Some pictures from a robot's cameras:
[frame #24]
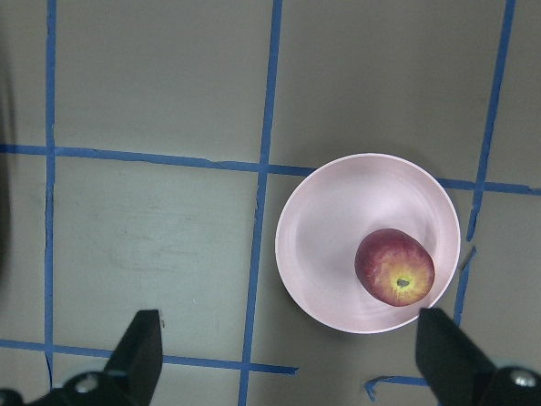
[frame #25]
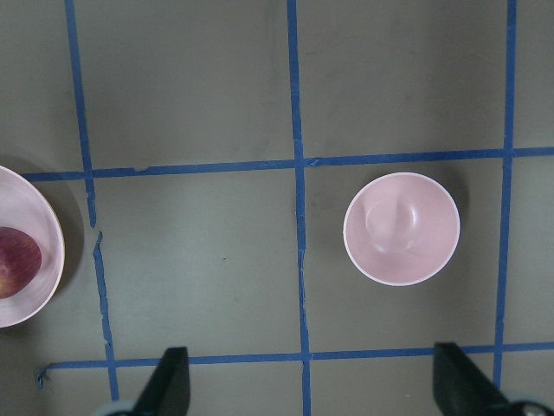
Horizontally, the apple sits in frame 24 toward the right.
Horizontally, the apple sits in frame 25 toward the left.
